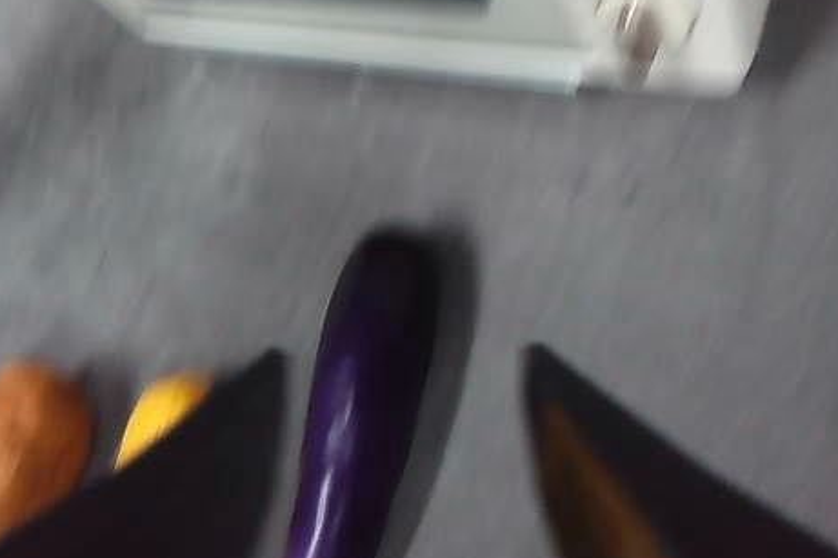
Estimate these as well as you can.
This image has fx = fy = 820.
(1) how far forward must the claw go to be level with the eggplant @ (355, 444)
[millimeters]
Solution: about 157 mm
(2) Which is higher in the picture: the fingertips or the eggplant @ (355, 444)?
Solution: the fingertips
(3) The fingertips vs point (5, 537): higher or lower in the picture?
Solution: higher
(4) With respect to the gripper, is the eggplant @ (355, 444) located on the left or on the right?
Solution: left
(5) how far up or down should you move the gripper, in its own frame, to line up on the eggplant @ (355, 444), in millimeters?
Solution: down 142 mm
